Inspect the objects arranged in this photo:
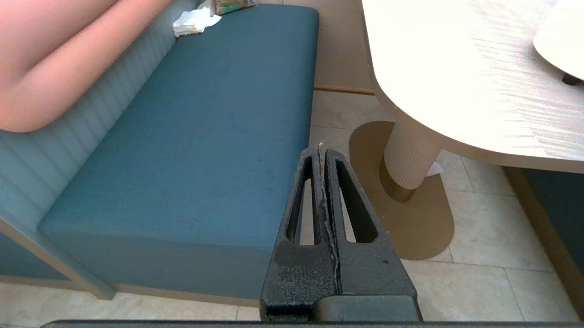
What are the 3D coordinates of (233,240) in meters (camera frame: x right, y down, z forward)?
(-0.119, 0.148, 0.585)

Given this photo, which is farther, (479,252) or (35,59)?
(479,252)

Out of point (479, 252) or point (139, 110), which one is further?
point (479, 252)

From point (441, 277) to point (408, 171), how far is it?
0.389 metres

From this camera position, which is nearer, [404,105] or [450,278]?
[404,105]

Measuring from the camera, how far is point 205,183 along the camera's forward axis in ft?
2.181

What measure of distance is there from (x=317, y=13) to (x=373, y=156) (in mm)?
706

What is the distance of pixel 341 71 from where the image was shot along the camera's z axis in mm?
1668

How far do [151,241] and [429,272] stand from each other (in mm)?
922

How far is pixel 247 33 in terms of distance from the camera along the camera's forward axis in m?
1.148

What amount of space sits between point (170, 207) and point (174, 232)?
0.061 m

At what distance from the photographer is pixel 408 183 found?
1141 millimetres

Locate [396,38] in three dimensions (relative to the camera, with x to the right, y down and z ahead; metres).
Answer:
(0.178, -0.222, 0.524)

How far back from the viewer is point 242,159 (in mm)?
717

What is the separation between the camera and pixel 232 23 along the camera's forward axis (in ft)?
3.958

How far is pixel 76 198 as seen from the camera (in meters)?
0.628

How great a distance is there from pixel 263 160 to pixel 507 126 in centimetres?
48.4

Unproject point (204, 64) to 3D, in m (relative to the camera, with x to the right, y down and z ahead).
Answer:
(-0.300, -0.336, 0.995)

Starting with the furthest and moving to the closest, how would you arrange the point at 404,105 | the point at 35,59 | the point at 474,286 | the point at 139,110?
the point at 474,286 → the point at 139,110 → the point at 35,59 → the point at 404,105

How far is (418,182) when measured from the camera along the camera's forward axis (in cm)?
114.3

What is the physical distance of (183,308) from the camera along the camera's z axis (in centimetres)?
92.4

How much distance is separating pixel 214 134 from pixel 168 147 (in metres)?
0.116

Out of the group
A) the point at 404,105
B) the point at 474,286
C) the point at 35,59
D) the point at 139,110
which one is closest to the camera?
the point at 404,105
